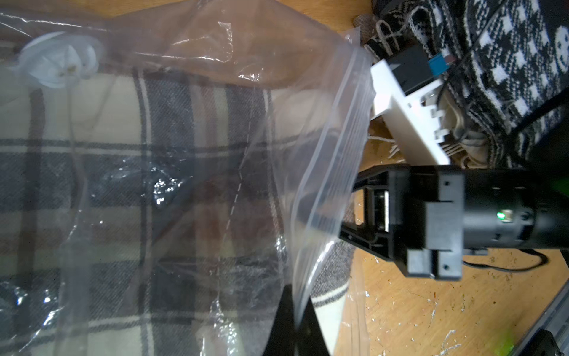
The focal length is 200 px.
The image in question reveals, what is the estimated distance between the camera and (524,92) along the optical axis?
24.7cm

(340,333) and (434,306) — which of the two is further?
(434,306)

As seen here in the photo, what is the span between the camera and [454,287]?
31.8 centimetres

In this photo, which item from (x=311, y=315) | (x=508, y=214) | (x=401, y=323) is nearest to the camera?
(x=311, y=315)

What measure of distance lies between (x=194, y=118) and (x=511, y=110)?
0.371 metres

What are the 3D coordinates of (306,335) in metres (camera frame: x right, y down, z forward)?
(0.006, 0.049, 0.066)

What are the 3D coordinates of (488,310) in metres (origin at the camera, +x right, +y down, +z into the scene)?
(0.331, 0.205, 0.328)

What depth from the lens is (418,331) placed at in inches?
11.12

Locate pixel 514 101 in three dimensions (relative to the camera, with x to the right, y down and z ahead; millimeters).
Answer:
(277, -89, 243)

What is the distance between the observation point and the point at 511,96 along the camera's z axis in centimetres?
24.2

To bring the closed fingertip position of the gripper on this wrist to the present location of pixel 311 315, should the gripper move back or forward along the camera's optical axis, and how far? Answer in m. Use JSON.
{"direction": "back", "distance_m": 0.021}

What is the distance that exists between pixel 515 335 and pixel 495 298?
0.064m

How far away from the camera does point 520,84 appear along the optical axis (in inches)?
9.70

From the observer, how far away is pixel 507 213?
13.6cm

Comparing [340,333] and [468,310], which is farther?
[468,310]

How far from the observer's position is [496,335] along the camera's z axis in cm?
32.3

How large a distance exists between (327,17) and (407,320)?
46.3 cm

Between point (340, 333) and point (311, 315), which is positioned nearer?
point (311, 315)

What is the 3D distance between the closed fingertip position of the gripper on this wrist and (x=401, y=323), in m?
0.278

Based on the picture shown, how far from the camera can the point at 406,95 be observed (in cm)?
19.0

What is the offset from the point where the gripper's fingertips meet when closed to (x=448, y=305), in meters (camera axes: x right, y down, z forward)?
(0.248, 0.133, 0.212)

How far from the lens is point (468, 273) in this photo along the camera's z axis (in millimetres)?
332

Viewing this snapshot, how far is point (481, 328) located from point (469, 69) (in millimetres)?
369

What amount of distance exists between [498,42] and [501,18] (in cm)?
2.7

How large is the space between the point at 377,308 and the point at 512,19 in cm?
38.4

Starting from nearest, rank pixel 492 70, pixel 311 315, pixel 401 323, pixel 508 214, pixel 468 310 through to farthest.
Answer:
pixel 311 315
pixel 508 214
pixel 492 70
pixel 401 323
pixel 468 310

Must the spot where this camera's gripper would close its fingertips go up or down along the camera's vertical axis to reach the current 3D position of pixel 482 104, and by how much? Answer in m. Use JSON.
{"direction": "up", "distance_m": 0.140}
